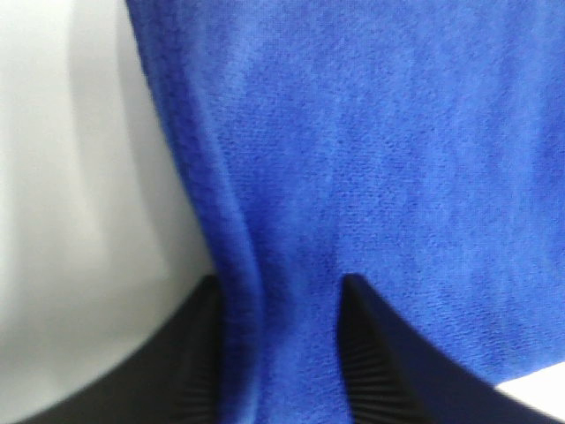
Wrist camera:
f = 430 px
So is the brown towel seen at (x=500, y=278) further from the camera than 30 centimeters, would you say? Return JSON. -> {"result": null}
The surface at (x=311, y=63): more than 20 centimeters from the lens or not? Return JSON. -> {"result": false}
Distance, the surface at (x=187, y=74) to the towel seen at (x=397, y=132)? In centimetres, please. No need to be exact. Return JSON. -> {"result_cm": 7}
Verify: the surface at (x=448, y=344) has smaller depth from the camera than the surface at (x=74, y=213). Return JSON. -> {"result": false}
